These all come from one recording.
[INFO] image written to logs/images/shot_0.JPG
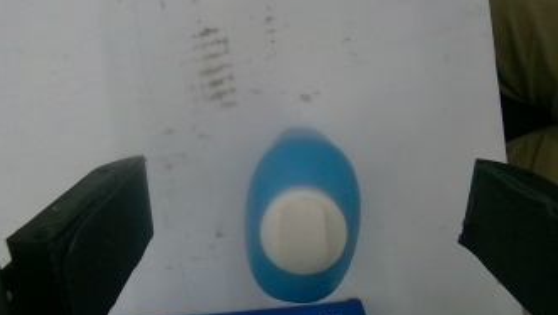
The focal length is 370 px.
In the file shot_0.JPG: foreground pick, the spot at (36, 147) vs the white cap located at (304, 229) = the white cap located at (304, 229)
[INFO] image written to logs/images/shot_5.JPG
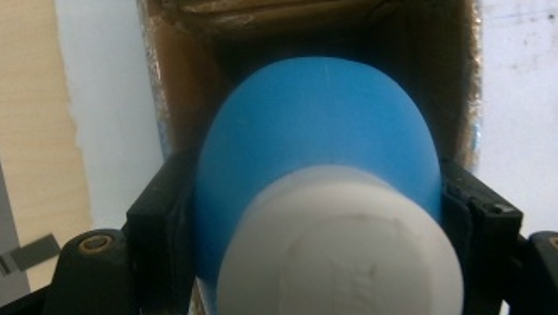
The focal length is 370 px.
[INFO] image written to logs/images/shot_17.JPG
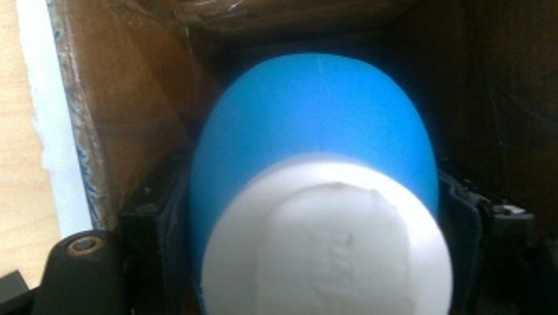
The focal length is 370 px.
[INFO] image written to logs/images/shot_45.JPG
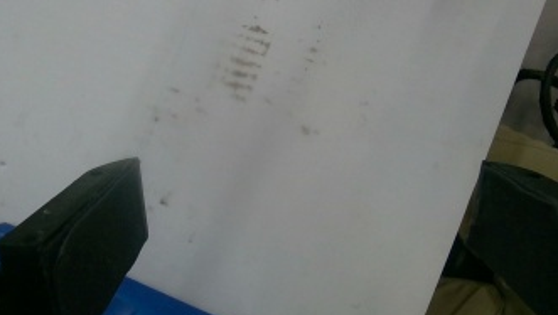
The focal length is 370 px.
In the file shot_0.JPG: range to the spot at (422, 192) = 32 cm
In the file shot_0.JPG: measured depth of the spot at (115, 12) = 32 cm
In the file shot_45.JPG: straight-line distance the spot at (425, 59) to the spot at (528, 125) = 76 cm
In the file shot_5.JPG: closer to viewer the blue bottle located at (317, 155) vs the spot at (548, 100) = the blue bottle located at (317, 155)
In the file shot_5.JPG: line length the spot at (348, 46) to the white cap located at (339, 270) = 22 cm
